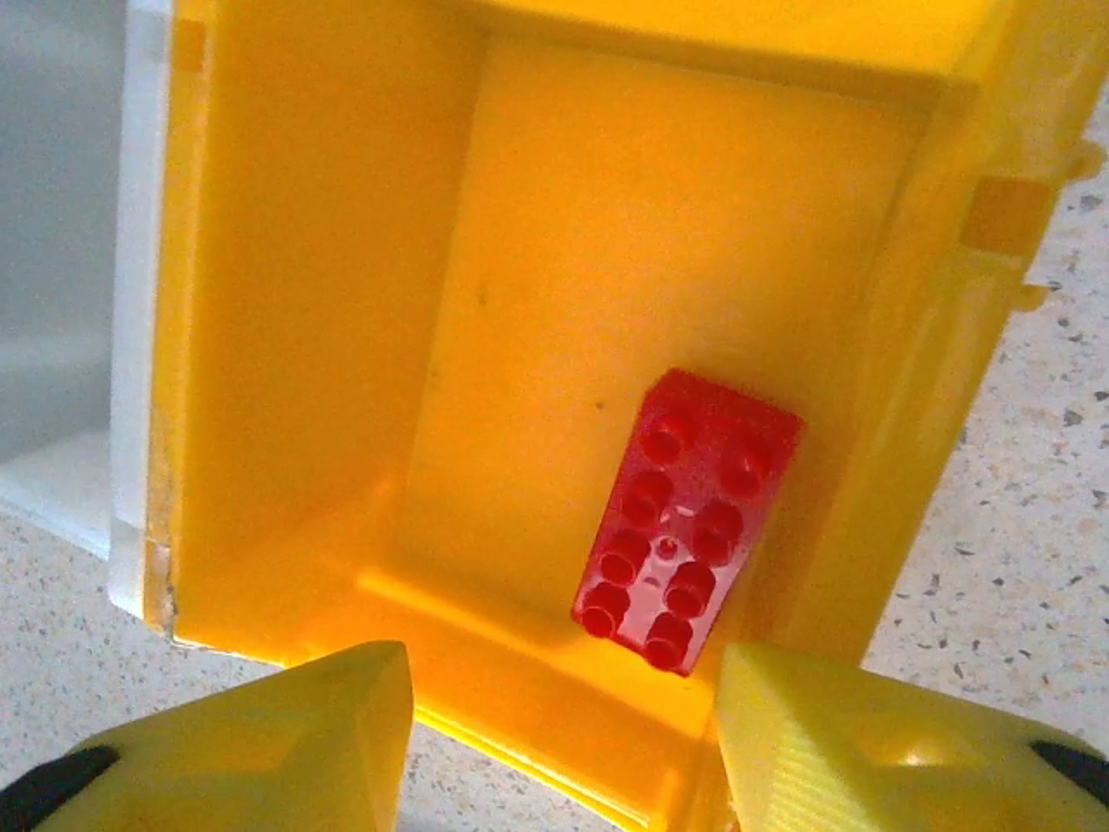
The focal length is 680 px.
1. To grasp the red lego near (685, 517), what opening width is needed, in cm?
Around 3.1 cm, I'd say.
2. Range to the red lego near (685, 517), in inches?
I'd say 5.6 in.
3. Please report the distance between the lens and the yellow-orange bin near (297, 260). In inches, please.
I'd estimate 5.0 in.
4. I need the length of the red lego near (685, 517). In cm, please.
I make the red lego near (685, 517) about 6.2 cm.
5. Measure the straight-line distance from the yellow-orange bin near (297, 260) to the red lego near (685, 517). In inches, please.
It comes to 3.6 in.
